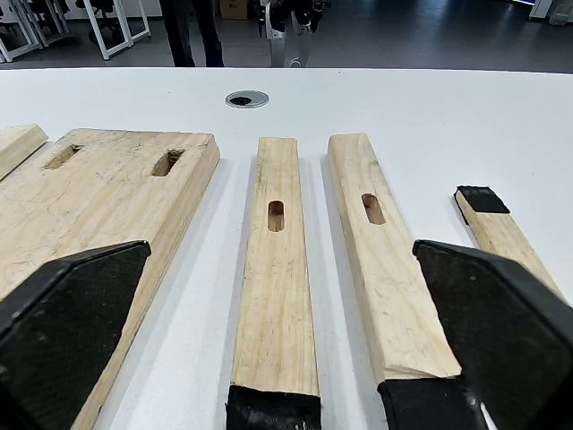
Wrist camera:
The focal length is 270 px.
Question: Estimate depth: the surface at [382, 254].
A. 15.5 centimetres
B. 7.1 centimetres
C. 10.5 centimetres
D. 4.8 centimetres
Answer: A

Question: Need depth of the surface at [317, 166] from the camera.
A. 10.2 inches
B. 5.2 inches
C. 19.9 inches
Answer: A

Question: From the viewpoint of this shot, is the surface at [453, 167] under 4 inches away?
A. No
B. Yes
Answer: A

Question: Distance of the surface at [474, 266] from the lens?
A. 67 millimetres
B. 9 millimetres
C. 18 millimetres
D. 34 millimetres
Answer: A

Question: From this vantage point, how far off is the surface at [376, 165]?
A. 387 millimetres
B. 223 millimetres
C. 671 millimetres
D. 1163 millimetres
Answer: B

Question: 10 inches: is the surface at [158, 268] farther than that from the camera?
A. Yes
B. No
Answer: B

